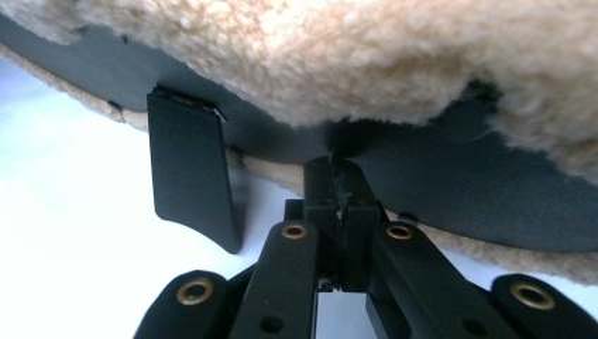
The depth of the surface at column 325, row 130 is nine centimetres.
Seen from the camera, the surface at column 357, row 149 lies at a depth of nine centimetres.
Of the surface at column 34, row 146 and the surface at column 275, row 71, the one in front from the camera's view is the surface at column 275, row 71.
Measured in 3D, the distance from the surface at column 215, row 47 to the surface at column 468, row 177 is seven centimetres.
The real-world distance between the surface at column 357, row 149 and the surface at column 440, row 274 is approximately four centimetres.
